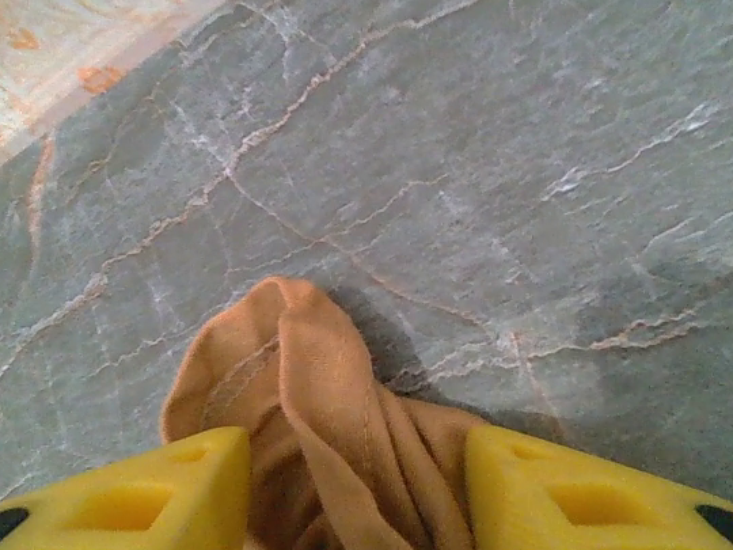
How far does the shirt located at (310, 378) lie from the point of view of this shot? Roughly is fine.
Along the camera's viewing axis, the shirt located at (310, 378) is 100 mm out.
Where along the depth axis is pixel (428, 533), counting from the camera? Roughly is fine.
From the lens, pixel (428, 533) is about 94 mm away.
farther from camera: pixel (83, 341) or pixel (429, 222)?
Of the two, pixel (83, 341) and pixel (429, 222), the farther is pixel (83, 341).
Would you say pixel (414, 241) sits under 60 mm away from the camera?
No.
